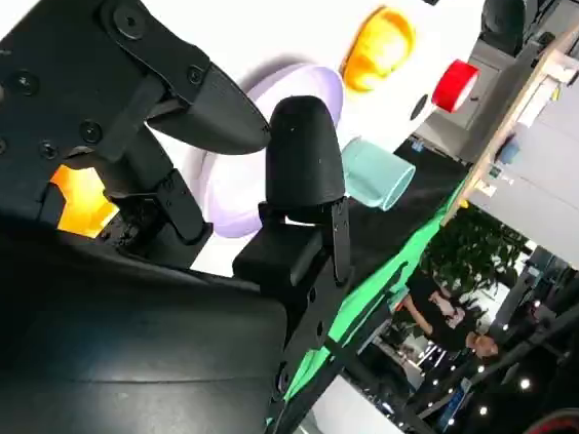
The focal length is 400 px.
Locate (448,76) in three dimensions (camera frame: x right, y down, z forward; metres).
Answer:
(0.302, -0.269, 0.760)

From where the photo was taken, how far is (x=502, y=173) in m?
2.347

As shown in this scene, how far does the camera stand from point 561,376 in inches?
163.68

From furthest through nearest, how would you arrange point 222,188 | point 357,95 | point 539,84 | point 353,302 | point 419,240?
1. point 539,84
2. point 419,240
3. point 353,302
4. point 357,95
5. point 222,188

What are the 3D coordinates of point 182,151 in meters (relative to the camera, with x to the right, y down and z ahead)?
(-0.083, -0.051, 0.311)

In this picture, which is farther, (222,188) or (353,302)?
(353,302)

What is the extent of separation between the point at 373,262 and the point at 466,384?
4458mm

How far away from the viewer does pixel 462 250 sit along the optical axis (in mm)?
3854

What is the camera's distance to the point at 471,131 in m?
2.195

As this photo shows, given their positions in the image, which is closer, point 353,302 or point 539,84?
point 353,302

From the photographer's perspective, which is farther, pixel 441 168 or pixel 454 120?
pixel 454 120

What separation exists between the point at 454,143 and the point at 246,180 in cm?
216.8

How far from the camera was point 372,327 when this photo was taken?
1.424m

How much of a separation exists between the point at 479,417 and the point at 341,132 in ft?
16.479

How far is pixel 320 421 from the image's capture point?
1726 mm

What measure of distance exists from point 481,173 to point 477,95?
1.566 ft

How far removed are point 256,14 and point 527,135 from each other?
2266mm

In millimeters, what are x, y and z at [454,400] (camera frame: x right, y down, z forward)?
(1919, 2145, 4636)

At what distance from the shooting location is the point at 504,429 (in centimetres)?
434.1

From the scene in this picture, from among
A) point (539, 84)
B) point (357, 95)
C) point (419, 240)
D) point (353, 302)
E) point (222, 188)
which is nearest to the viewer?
point (222, 188)

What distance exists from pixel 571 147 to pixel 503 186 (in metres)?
0.439

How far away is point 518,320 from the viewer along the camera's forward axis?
443.0 cm

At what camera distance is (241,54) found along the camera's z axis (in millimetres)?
304
